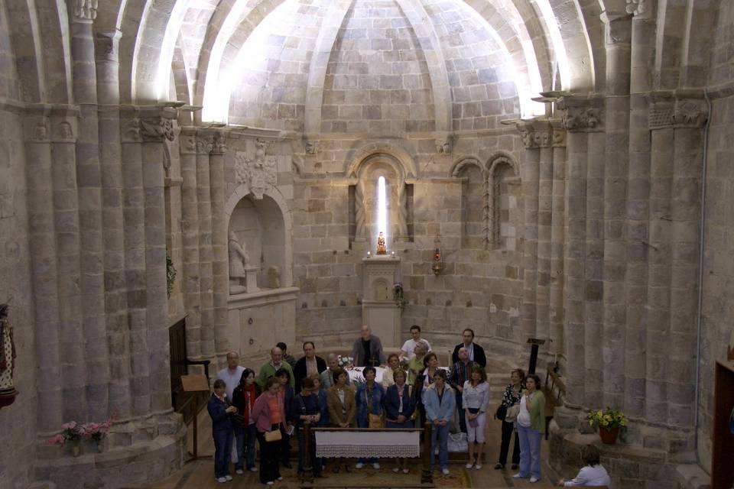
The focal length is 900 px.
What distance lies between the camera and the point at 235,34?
622 inches

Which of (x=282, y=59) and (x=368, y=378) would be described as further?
(x=282, y=59)

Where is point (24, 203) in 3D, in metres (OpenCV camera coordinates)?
(-3.94, -0.47, 10.32)

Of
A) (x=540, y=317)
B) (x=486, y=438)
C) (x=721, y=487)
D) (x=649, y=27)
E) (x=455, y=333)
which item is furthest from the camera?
(x=455, y=333)

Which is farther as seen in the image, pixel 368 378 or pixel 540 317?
pixel 540 317

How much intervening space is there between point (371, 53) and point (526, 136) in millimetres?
4254

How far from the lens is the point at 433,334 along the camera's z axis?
18.8m

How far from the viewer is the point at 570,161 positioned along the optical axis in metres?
11.8

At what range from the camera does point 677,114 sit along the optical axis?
9930 mm

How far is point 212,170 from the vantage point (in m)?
15.9

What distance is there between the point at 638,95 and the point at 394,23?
8362 mm

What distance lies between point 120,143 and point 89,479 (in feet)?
13.5

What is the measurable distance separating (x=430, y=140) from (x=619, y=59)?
7875 mm

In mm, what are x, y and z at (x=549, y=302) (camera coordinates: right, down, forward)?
(3138, 1007, 15469)

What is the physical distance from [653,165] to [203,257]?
838 cm

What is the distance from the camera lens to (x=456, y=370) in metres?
12.1

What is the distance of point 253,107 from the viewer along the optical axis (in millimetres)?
17422

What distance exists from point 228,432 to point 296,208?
770 cm

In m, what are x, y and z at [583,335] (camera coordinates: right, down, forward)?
(2.84, 1.19, 11.76)

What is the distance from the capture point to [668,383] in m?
10.3

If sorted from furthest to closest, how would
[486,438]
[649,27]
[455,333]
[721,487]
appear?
[455,333], [486,438], [649,27], [721,487]

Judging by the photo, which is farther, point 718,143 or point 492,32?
point 492,32

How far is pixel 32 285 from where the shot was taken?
10.5m
